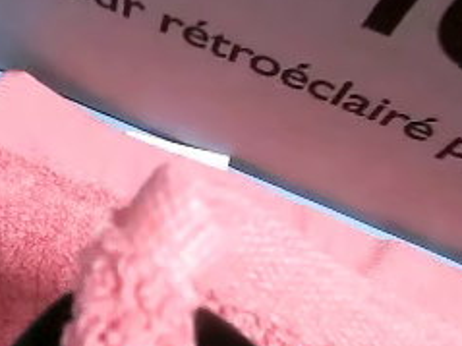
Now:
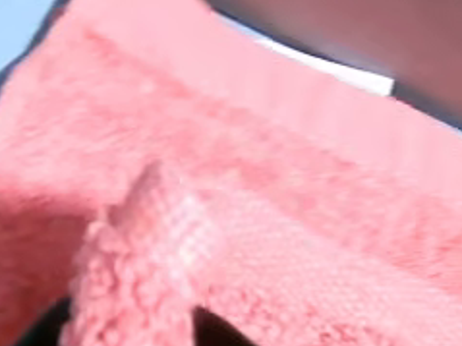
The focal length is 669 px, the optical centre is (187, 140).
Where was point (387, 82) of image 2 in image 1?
[224, 158]
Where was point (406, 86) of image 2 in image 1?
[239, 160]
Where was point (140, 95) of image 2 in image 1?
[24, 188]
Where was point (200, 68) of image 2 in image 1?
[72, 162]
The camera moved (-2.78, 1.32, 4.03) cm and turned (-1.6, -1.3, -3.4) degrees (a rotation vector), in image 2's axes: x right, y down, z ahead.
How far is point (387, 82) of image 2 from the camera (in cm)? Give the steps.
In image 1: (224, 158)
Lens distortion: small
Corrected for the turn = (224, 158) rotated by (1.6, 1.3, 3.4) degrees = (239, 142)
Parallax in x = 239 − 387 = -148 px
Pixels from centre = 239 − 187 = 52 px
Depth = (focal length × move right − pixels from centre × move ahead) ÷ parallax = (669 × (-2.78) − 52 × 4.03) ÷ (-148) = (-1859.82 − 209.56) ÷ (-148) = -2069.38 ÷ (-148) = 14.0 cm
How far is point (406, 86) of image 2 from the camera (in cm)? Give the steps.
In image 1: (239, 160)
Lens distortion: small
Corrected for the turn = (239, 160) rotated by (1.6, 1.3, 3.4) degrees = (254, 145)
Parallax in x = 254 − 406 = -152 px
Pixels from centre = 254 − 187 = 67 px
Depth = (focal length × move right − pixels from centre × move ahead) ÷ parallax = (669 × (-2.78) − 67 × 4.03) ÷ (-152) = (-1859.82 − 270.01) ÷ (-152) = -2129.83 ÷ (-152) = 14.0 cm
